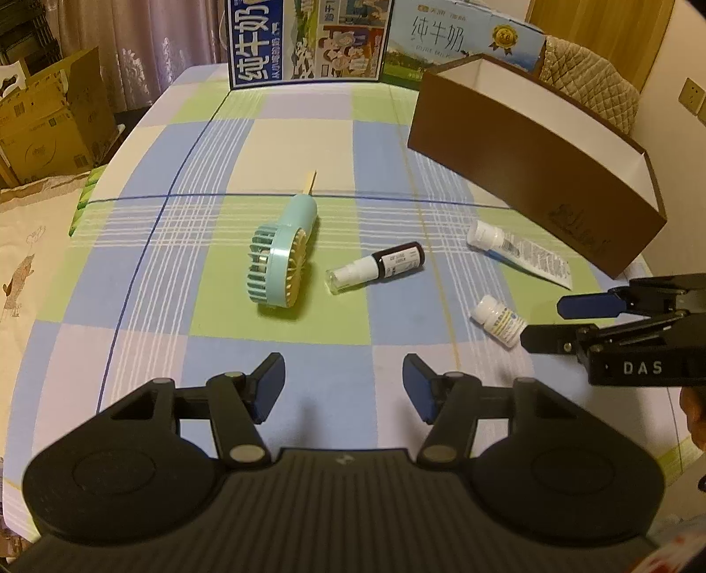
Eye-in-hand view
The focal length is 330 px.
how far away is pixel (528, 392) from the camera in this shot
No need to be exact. Pixel (528, 392) sits about 3 inches away.
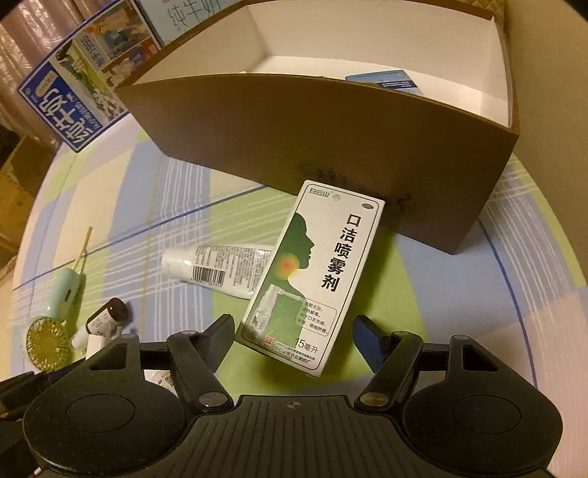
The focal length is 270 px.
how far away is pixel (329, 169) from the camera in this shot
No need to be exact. Pixel (329, 169) sits about 7 inches away.
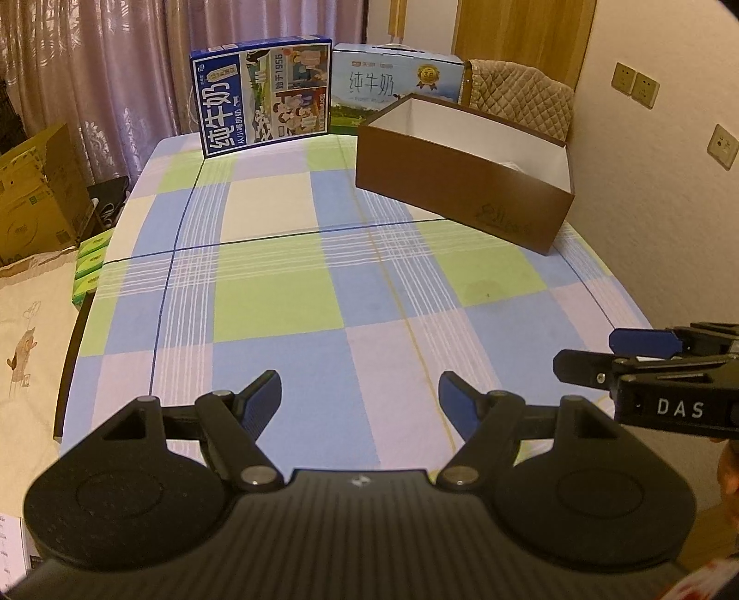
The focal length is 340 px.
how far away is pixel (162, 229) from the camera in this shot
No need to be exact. Pixel (162, 229) sits about 19 inches away.
